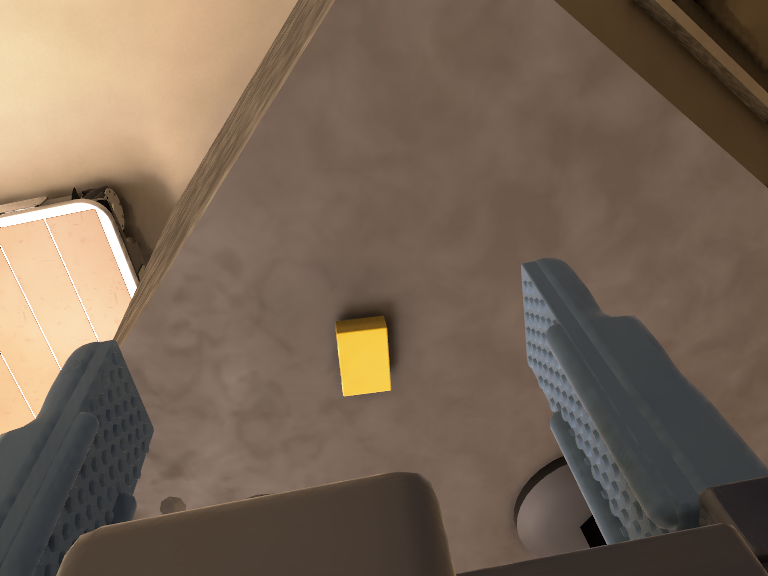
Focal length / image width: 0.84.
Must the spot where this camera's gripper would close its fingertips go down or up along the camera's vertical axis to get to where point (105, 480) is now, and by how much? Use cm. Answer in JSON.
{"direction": "down", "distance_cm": 2.4}

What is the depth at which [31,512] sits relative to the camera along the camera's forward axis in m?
0.104

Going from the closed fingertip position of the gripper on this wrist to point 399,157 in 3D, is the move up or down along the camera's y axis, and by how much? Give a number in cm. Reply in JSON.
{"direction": "up", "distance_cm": 9.9}

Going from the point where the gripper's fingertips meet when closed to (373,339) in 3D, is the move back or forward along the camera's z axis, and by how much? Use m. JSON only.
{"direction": "forward", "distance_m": 0.304}

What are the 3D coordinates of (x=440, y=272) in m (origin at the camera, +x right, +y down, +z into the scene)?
(0.040, -0.011, 0.464)

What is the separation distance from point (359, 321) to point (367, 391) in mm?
54

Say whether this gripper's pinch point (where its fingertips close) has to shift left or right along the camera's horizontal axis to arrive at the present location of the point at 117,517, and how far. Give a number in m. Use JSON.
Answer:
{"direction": "left", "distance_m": 0.041}

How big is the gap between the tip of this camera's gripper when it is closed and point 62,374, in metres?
0.059

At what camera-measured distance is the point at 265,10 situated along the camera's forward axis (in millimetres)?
1150

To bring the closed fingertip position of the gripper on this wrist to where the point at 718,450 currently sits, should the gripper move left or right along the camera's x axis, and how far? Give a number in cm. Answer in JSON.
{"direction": "right", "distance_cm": 6.0}

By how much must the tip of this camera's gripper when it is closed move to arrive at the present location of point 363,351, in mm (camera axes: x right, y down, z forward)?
(-2, 31, 307)

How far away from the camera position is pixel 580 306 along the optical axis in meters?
0.130

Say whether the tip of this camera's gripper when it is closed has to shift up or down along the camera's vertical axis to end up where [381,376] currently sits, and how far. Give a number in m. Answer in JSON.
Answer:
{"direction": "down", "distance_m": 0.050}

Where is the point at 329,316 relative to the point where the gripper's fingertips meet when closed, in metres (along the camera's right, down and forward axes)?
(-0.026, 0.006, 0.311)

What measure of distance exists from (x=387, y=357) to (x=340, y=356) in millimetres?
34

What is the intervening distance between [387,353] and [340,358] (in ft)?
0.111

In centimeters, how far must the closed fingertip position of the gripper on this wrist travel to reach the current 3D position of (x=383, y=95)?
28.0

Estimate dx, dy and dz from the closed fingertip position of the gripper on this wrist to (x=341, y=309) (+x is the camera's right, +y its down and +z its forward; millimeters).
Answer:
(-18, 1, 310)

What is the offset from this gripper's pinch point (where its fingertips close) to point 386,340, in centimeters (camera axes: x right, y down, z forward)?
(1.5, 2.3, 30.5)

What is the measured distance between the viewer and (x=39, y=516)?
10.4 cm
